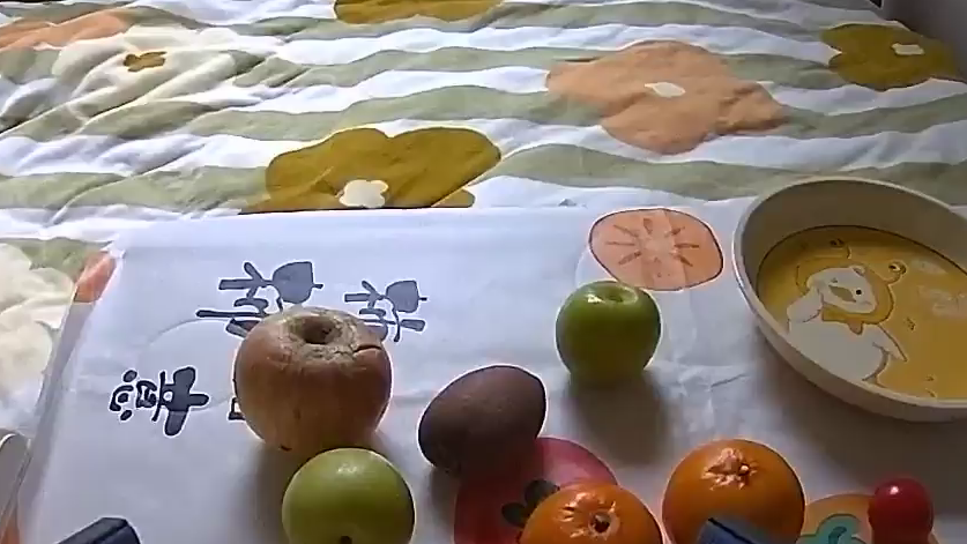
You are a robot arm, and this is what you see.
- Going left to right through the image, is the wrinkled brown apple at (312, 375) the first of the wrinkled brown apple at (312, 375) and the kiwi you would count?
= yes
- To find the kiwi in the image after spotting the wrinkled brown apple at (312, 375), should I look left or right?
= right
